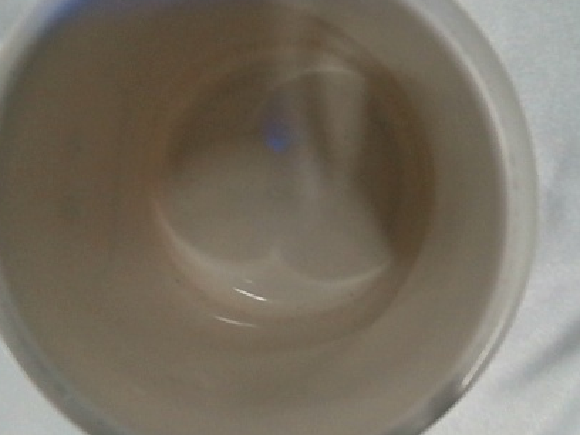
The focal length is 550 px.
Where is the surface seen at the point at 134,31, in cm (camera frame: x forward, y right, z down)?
(12.0, -3.3, -4.0)

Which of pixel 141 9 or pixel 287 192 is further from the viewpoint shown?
pixel 287 192

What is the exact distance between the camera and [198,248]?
0.174 metres

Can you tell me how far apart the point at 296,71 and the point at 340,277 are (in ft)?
0.216

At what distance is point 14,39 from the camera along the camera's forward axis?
0.168 metres

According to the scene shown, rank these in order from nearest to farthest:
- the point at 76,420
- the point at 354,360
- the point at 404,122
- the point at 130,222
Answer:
the point at 76,420
the point at 354,360
the point at 130,222
the point at 404,122

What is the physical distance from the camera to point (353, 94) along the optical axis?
16.8 centimetres

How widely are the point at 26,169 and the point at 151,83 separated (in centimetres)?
4.9

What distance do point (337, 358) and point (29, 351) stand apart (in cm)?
6.7

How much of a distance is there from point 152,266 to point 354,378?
0.214 feet

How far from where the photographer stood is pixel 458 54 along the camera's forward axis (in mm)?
168

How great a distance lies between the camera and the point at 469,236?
0.176m

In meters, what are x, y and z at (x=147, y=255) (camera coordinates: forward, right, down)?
(0.152, -0.039, 0.010)

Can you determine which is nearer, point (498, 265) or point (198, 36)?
point (198, 36)

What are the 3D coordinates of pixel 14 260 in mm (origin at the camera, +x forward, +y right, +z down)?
(100, -48, 8)

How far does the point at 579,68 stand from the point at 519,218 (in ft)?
0.176

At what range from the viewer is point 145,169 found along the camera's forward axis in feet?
0.537

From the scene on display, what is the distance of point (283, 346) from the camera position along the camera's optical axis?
15.0cm

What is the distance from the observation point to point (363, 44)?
0.156 metres

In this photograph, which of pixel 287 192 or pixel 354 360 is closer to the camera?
pixel 354 360

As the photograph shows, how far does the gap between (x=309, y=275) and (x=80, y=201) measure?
0.078 metres

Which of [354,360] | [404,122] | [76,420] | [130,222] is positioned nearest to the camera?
[76,420]

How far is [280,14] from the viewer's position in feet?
0.454
